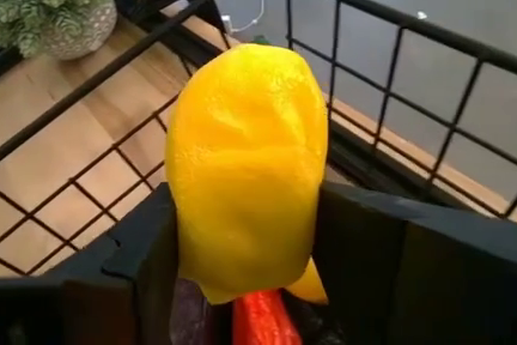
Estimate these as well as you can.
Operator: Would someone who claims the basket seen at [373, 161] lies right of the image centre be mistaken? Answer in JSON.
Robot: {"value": "no"}
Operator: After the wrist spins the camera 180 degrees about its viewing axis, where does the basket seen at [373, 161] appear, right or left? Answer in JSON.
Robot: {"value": "left"}
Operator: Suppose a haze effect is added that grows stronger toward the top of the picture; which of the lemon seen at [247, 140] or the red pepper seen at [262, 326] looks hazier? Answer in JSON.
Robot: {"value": "the lemon"}
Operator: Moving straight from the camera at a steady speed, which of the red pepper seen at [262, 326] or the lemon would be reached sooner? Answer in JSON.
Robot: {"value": "the lemon"}
